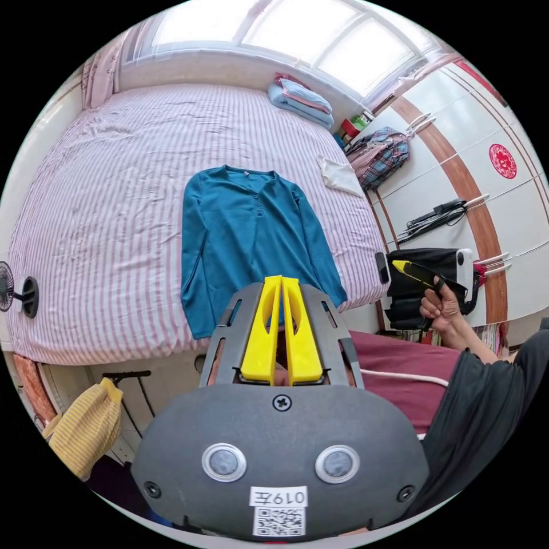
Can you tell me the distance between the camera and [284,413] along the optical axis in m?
0.044

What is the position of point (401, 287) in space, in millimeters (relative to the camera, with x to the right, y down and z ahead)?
(1462, 95, 1547)

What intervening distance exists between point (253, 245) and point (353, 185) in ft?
3.691

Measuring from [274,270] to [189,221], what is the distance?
1.418ft

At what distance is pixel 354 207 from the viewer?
1.127m

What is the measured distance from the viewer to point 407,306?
1.512 metres

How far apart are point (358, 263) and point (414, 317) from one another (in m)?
1.284

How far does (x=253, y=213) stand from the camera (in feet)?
2.454

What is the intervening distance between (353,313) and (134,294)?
2170 mm

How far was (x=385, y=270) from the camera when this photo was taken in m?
1.132

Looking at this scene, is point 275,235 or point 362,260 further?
point 362,260

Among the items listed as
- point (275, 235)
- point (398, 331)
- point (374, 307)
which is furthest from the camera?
point (374, 307)

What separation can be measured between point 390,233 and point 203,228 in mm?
2278

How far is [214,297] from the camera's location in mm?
600

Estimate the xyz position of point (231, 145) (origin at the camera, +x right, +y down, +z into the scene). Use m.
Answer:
(-0.285, -0.851, 0.800)

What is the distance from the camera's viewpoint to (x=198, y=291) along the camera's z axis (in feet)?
1.905

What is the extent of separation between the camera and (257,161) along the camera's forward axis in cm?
85.2

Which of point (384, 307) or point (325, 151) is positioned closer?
point (325, 151)

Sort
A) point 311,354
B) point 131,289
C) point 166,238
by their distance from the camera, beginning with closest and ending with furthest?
point 311,354, point 131,289, point 166,238

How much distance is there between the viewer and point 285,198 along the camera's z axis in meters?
0.853

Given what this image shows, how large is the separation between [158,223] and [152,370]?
1.158 m

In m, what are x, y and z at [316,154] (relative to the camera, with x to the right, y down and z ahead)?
(0.347, -1.064, 1.120)

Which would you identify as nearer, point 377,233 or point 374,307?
point 377,233
